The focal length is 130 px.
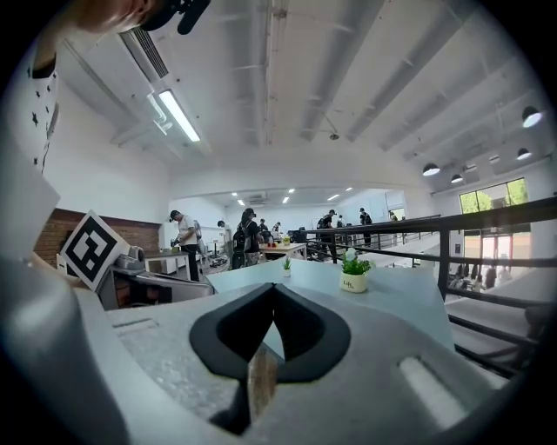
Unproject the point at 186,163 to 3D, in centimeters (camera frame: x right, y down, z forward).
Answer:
(-246.8, -155.2, 308.7)

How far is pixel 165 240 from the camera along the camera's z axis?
112.52 inches

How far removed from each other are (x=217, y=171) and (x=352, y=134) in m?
3.87

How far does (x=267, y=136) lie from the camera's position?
115.05 inches

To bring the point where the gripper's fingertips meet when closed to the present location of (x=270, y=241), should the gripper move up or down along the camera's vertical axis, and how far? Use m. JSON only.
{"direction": "down", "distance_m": 0.419}

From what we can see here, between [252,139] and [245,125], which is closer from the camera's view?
[245,125]

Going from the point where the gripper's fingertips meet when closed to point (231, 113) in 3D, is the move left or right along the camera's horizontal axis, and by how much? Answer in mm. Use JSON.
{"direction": "left", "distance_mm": 875}

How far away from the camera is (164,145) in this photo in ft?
7.38

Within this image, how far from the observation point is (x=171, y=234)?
10.138ft

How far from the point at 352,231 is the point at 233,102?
2874 mm

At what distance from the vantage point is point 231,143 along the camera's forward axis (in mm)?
3111

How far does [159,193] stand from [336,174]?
4763 millimetres

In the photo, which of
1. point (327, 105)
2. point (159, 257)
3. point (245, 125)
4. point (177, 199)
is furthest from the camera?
point (177, 199)

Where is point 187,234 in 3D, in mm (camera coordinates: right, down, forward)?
(-1687, 282, 2242)

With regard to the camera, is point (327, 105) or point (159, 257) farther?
point (327, 105)

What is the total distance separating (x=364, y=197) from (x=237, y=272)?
5.77m

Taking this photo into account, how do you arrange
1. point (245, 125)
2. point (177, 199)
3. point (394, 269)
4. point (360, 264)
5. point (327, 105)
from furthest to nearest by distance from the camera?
point (177, 199)
point (245, 125)
point (327, 105)
point (394, 269)
point (360, 264)

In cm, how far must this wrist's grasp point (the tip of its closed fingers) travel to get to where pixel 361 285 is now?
55.4

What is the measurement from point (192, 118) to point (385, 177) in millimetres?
5536

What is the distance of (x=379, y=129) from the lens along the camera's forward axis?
107.44 inches

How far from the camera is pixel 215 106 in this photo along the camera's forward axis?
1.89m

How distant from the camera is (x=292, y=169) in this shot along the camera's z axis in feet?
10.84

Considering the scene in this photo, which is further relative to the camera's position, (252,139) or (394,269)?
(252,139)

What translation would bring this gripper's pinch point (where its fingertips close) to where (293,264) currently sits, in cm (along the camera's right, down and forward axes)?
(15.8, 32.4, 95.2)

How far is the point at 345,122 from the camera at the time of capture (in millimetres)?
2676

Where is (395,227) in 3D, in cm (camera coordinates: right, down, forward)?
(87.1, 5.6, 76.1)

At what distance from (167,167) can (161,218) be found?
4.731 ft
